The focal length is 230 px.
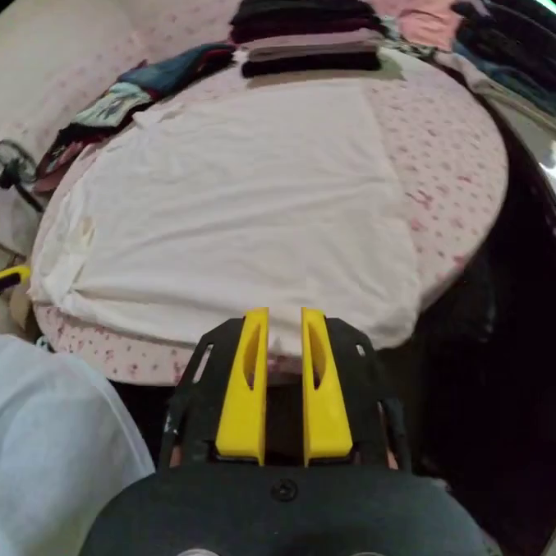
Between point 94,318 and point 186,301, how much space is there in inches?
6.31

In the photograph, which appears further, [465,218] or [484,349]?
[484,349]

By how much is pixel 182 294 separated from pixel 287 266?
11.4 centimetres

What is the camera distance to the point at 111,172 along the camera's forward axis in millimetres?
417

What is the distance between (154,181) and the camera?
1.106ft

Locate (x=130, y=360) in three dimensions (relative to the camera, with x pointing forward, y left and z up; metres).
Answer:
(0.214, 0.166, -0.086)

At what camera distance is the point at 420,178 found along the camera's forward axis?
232mm

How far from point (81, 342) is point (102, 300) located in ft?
0.224

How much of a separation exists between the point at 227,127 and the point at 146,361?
0.385 metres

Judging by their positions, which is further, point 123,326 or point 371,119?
point 371,119

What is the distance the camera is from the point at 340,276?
0.202 metres

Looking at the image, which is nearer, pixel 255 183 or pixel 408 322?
pixel 408 322

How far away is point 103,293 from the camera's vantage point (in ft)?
0.874

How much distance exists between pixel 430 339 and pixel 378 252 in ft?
2.446

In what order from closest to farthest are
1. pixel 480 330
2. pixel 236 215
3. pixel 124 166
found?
pixel 236 215
pixel 124 166
pixel 480 330

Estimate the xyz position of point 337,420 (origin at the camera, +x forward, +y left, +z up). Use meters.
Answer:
(0.060, -0.018, -0.043)

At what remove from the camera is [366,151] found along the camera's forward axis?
0.870 ft

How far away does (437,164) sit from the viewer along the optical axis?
23.8cm

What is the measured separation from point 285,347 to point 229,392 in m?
0.118

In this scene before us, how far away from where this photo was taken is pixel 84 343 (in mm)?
243

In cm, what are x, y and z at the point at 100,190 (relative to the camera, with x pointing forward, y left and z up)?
(39.4, 37.4, 19.9)

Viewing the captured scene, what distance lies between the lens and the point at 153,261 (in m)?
0.261

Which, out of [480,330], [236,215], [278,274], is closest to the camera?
[278,274]
